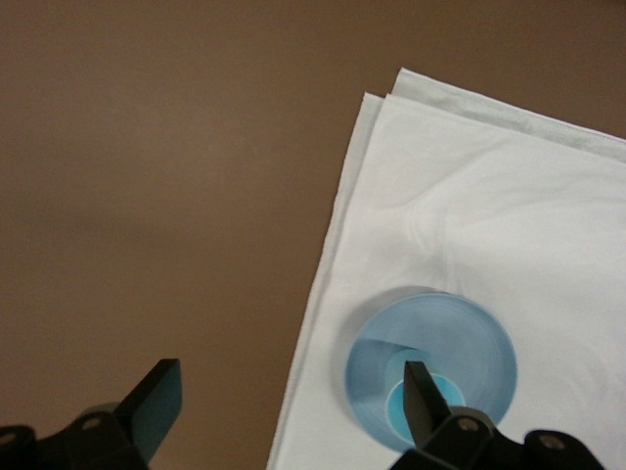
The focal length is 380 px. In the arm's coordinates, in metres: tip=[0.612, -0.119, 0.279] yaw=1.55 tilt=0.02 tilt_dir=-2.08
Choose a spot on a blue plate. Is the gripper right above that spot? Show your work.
Blue plate: at (430, 338)
Spot straight below the gripper: (311, 273)
Error right in the picture: about 0.138 m
Error up in the picture: about -0.078 m
Picture right, in the arm's axes = (cos(yaw), sin(yaw)) = (cos(1.55), sin(1.55)) = (0.021, 1.000)
Picture up, in the arm's axes = (-sin(yaw), cos(yaw)) = (-1.000, 0.021)
Move = error right * picture right + error up * picture up = 0.138 * (0.021, 1.000) + (-0.078) * (-1.000, 0.021) = (0.081, 0.136) m
Goal = tip + move = (0.612, -0.119) + (0.081, 0.136) = (0.693, 0.017) m
Distance to move = sqrt(0.081^2 + 0.136^2) = 0.158 m
Lined up (within 0.02 m)? 0.158 >= 0.02, so no
